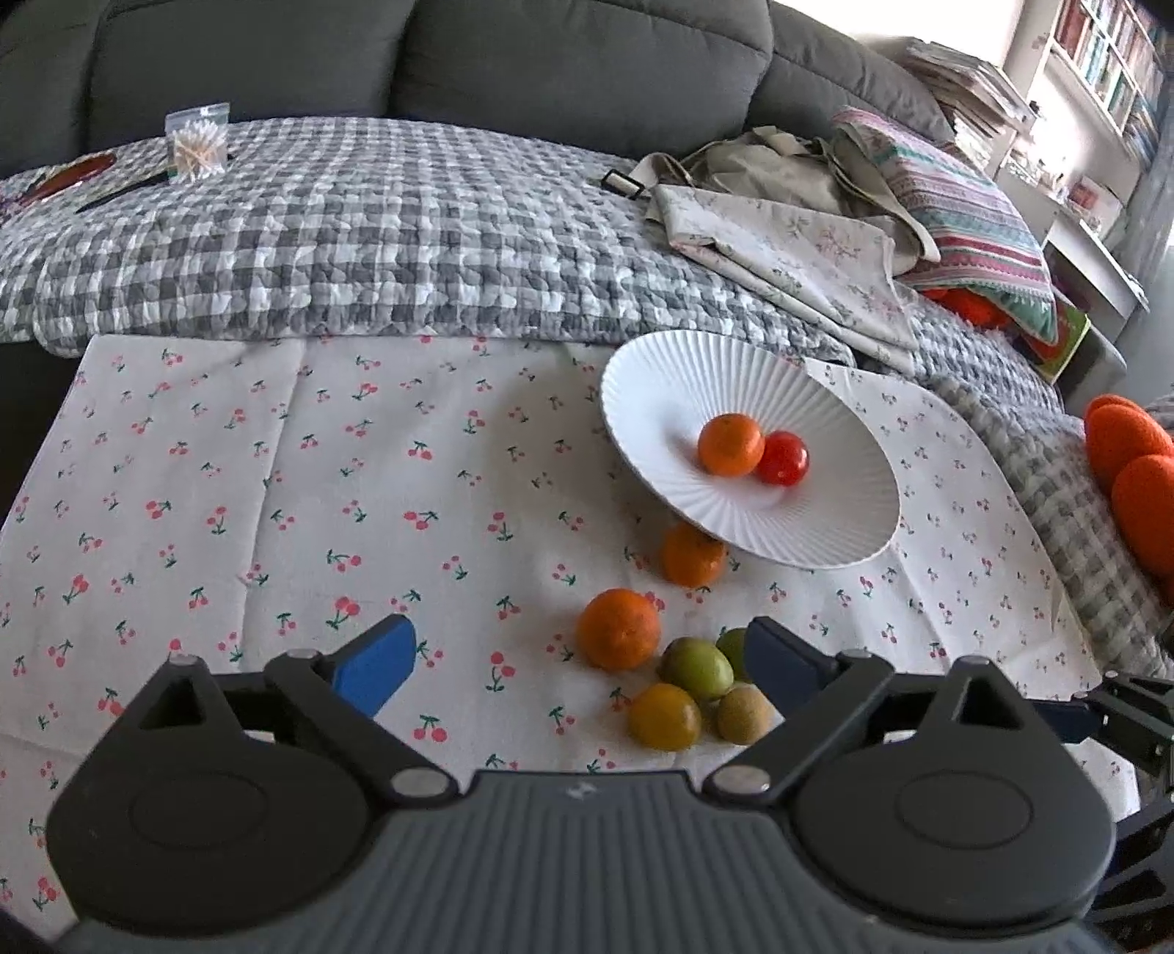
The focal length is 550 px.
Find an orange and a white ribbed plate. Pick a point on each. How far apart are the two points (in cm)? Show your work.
Orange: at (731, 445), depth ≈ 32.6 cm
White ribbed plate: at (666, 382), depth ≈ 36.7 cm
Difference across the image ≈ 5.8 cm
Depth difference = 36.7 - 32.6 = 4.1 cm
Total distance = √(difference across the image² + depth difference²) = √(5.8² + 4.1²) = 7.1 cm
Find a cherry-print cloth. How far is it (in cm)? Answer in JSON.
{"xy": [238, 505], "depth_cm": 25.1}
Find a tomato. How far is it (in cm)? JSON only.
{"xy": [784, 461], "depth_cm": 33.8}
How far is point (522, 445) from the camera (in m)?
0.327
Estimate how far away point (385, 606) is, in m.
0.240
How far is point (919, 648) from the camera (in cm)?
29.1
